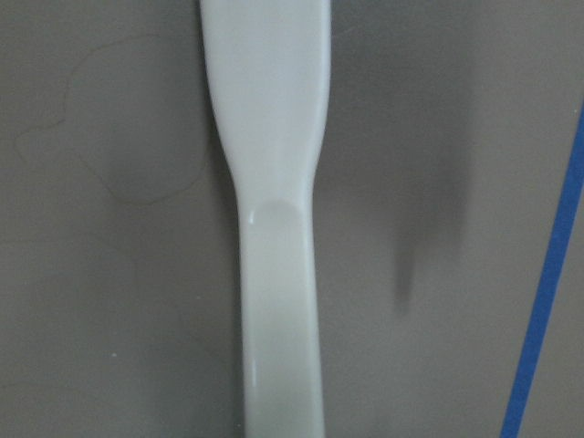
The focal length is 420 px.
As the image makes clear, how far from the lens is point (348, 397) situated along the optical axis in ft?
0.70

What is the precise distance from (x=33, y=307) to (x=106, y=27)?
0.13m

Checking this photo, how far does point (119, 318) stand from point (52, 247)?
4.3 centimetres

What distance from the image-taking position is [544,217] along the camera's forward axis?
0.20 meters

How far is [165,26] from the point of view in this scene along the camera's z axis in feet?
0.56

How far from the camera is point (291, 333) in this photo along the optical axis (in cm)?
14.7

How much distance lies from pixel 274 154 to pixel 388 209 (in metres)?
0.08

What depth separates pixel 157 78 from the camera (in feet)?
0.57

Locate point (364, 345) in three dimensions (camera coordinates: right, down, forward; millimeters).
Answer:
(35, 63, 207)

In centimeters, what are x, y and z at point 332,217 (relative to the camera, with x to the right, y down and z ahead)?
(1.8, 0.0, 19.3)

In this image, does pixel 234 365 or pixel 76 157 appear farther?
pixel 234 365

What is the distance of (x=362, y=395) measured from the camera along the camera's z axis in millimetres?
213

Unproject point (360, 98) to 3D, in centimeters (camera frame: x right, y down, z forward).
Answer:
(2.9, -5.2, 18.3)

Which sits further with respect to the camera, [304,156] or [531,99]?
[531,99]

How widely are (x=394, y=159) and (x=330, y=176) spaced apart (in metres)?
0.03

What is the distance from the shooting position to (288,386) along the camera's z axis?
0.15 m

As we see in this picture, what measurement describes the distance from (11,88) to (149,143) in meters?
0.06

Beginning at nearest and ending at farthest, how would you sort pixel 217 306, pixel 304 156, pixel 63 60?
1. pixel 304 156
2. pixel 63 60
3. pixel 217 306

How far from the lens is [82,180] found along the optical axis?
0.18 meters

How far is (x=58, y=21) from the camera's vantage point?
168mm

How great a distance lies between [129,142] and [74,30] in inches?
1.89

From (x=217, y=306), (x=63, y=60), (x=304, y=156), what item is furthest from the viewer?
(x=217, y=306)
